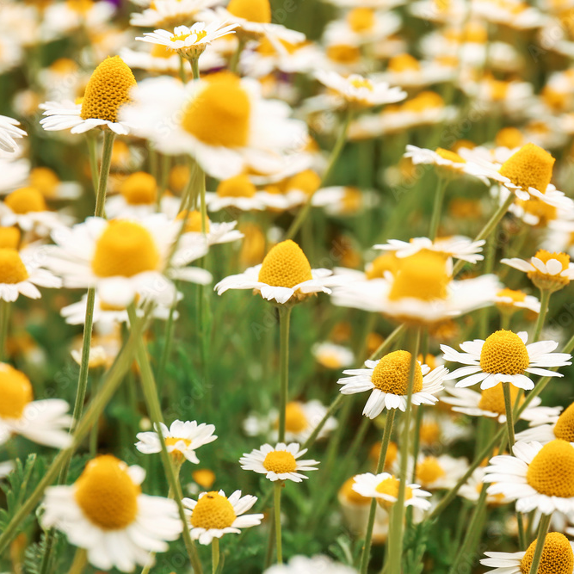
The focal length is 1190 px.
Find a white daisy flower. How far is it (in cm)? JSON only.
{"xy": [215, 122], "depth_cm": 16.5}
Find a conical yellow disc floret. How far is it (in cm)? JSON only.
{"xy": [108, 493], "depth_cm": 16.5}
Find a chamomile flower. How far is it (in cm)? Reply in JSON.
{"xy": [127, 258], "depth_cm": 16.3}
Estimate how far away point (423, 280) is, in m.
0.16
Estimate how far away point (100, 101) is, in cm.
20.9
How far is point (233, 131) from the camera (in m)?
0.17
